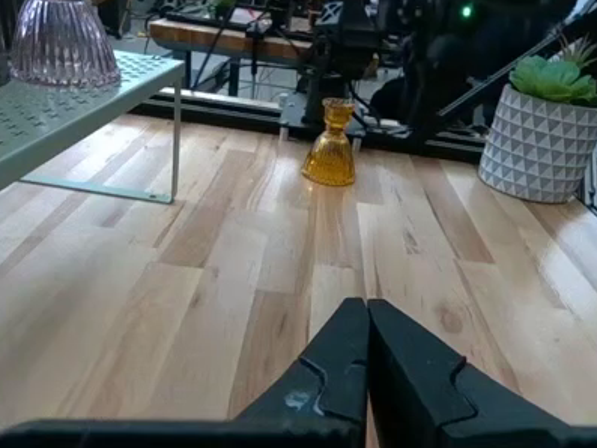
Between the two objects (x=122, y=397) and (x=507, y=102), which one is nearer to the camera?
(x=122, y=397)

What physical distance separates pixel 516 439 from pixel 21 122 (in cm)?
28.8

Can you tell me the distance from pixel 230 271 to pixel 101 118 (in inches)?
6.49

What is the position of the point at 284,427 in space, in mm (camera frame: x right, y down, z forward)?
(-1, 15, 36)

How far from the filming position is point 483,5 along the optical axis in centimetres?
52.5

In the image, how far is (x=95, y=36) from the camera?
335 mm

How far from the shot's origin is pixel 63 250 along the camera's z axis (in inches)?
16.29

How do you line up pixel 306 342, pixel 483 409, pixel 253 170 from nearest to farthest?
pixel 483 409
pixel 306 342
pixel 253 170

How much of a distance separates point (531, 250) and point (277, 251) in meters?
0.286

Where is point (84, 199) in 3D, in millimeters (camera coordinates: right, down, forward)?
(-213, -24, 498)

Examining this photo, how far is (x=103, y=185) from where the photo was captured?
1.734 feet

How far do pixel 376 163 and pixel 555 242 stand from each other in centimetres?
27.1

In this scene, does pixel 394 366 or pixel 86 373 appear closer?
pixel 394 366

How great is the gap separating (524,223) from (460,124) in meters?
0.290

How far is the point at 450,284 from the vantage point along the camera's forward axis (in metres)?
0.439

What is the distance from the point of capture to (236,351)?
330 mm

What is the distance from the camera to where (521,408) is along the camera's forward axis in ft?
0.194

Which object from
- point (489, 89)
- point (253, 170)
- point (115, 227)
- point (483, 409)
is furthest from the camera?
point (489, 89)

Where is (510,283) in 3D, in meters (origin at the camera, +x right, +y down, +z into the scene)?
(0.203, 0.057, 0.455)

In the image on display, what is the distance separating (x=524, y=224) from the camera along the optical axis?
58.1cm

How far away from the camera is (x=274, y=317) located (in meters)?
0.366

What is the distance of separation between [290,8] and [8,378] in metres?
1.681

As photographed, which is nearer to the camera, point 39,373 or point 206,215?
point 39,373
